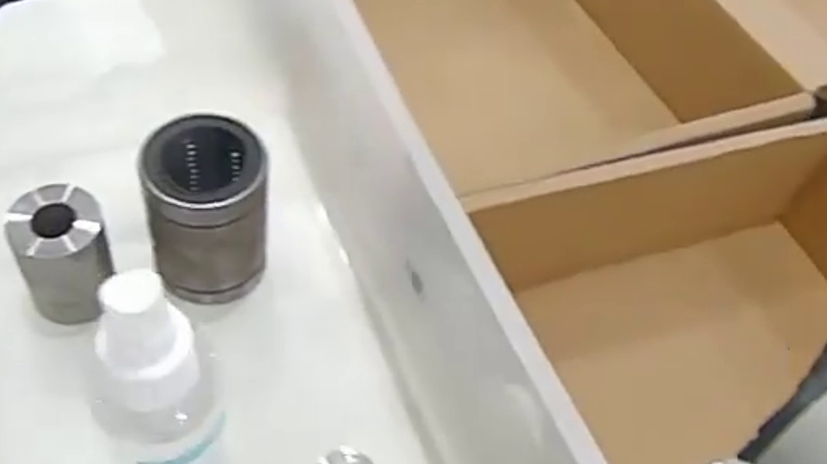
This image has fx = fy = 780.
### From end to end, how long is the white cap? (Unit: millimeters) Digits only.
40

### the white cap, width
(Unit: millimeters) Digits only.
27

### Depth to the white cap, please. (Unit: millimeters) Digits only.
216

